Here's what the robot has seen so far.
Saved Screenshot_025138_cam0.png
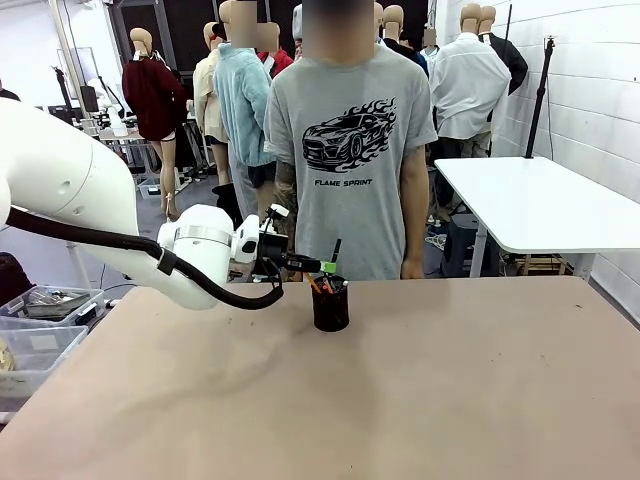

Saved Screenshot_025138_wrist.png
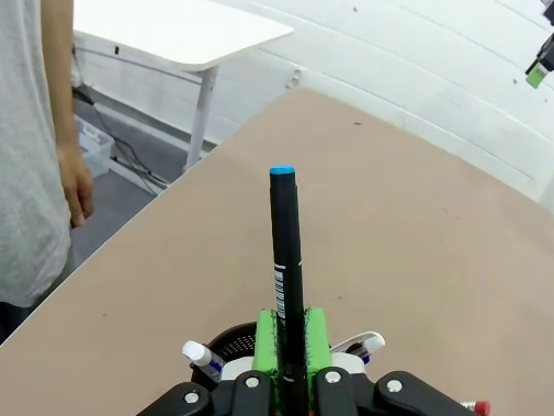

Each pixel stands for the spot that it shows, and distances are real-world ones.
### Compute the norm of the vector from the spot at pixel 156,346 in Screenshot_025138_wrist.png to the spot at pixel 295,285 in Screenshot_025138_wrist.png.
Close to 188 mm.

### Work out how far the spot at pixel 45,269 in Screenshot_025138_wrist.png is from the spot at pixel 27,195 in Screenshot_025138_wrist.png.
Around 108 mm, point to point.

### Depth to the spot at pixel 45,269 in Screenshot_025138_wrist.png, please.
It's 419 mm away.

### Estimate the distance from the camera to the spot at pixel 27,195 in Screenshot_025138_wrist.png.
357 mm.

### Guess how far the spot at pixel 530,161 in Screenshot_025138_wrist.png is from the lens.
1499 mm, roughly.

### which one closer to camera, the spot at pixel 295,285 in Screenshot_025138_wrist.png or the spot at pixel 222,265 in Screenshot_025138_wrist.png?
Looks like the spot at pixel 295,285 in Screenshot_025138_wrist.png.

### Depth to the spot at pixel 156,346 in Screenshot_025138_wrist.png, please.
It's 271 mm away.

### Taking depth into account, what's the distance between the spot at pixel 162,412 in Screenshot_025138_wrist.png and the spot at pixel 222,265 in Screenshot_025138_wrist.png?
260 mm

